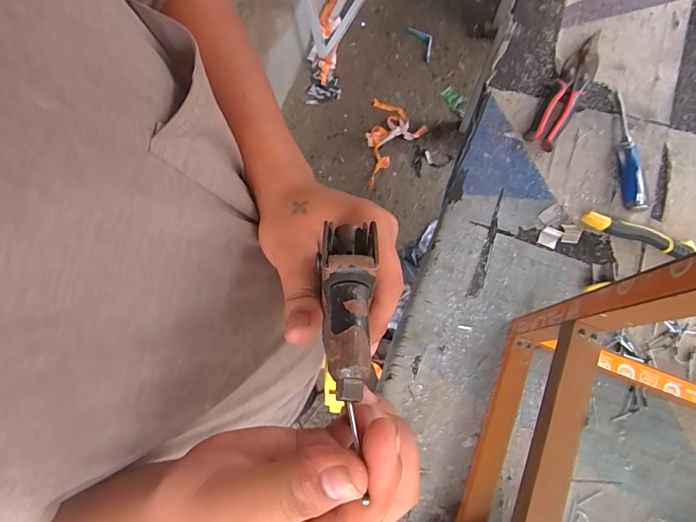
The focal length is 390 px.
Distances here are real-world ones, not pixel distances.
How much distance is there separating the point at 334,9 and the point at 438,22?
44.7cm

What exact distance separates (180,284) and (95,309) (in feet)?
0.144

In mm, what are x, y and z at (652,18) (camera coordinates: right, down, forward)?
(506, -404, 634)

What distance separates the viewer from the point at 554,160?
55.9cm

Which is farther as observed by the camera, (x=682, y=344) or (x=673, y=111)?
(x=673, y=111)

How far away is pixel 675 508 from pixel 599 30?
26.82 inches

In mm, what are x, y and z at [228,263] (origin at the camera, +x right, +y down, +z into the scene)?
(-73, 2, 237)

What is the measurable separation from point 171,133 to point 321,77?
1.494 meters

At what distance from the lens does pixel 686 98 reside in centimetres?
58.5

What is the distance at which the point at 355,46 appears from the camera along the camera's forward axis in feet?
5.256

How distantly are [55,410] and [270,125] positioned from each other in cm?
20.6

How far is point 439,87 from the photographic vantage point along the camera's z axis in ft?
5.011

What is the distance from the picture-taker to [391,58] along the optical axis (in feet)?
5.168

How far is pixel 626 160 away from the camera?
0.540 m

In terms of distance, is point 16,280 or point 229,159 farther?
point 229,159

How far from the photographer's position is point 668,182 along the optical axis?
55.0 cm

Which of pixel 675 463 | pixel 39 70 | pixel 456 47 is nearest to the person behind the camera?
pixel 39 70

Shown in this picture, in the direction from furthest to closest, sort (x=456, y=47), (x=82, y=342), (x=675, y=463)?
(x=456, y=47), (x=675, y=463), (x=82, y=342)

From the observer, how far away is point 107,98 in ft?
0.537

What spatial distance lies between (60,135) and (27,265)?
51 millimetres

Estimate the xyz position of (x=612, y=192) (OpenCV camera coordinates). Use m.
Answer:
(0.374, -0.096, 0.543)

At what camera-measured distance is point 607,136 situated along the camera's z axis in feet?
1.868

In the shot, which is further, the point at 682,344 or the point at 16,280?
the point at 682,344
